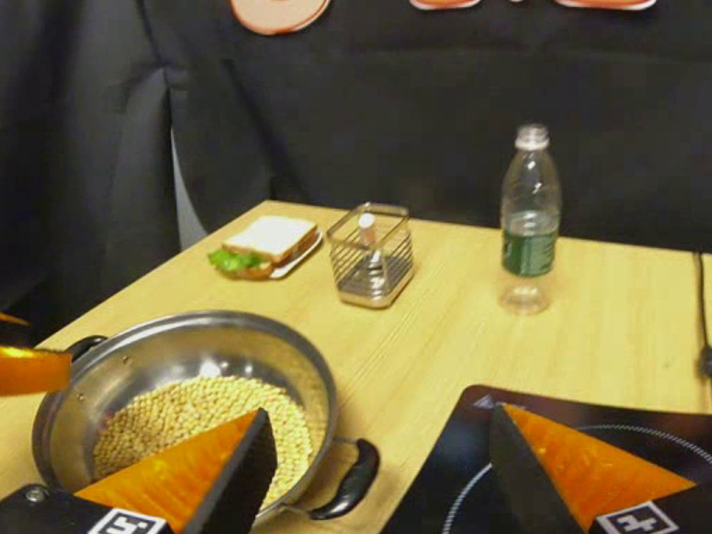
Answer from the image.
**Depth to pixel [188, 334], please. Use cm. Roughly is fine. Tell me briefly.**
Looks like 43cm.

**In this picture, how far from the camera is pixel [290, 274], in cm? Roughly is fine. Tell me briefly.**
Depth: 67cm.

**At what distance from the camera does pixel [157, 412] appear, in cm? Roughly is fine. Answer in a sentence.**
It's 39cm away.

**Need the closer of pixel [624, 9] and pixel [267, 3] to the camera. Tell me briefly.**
Pixel [624, 9].

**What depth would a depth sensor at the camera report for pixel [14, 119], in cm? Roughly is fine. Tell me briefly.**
Looks like 64cm.

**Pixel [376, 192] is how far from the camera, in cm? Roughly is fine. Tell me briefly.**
Roughly 83cm.

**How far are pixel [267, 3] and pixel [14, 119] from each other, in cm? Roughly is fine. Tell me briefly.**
About 56cm, straight-line.

